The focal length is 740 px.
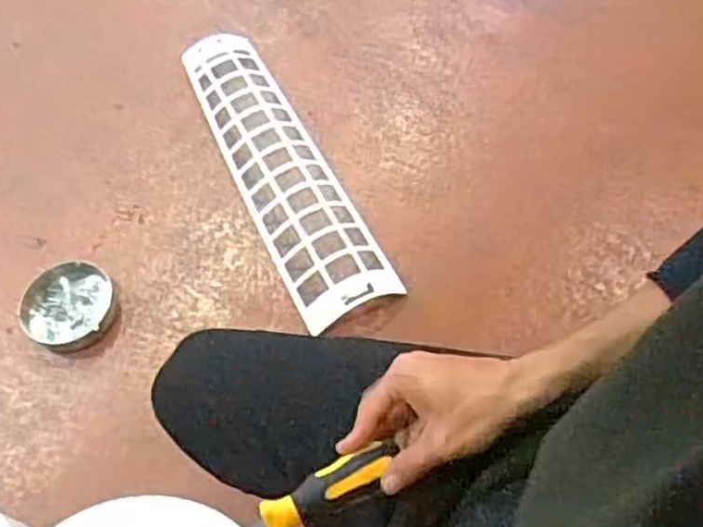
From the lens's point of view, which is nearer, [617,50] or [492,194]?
[492,194]

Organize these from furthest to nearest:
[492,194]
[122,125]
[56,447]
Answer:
[122,125], [492,194], [56,447]

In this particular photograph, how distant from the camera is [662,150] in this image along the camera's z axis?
1.050 metres

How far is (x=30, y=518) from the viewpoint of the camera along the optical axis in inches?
33.02

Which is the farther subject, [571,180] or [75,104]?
[75,104]

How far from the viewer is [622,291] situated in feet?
3.072

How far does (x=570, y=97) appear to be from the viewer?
1094 mm

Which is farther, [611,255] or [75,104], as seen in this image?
[75,104]

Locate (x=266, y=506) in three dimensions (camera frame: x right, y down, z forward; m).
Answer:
(-0.058, 0.166, 0.507)

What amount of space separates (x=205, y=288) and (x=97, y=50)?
0.511 metres

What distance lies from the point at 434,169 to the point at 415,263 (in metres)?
0.157

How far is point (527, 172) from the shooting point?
1.033 m

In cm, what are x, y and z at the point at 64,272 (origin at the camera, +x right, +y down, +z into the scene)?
(-37.5, 1.2, 96.6)

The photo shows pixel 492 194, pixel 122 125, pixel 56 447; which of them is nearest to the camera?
pixel 56 447

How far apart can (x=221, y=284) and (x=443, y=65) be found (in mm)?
484

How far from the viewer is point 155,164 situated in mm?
1089

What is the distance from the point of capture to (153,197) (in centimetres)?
105.9

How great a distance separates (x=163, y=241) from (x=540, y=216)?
512 millimetres

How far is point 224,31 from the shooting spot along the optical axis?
1.194 meters

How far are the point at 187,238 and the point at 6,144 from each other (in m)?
0.355

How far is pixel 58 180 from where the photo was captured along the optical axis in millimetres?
1092

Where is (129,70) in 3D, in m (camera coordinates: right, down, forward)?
(-0.358, -0.310, 1.193)

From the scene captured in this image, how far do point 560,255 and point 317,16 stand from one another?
56.6 centimetres
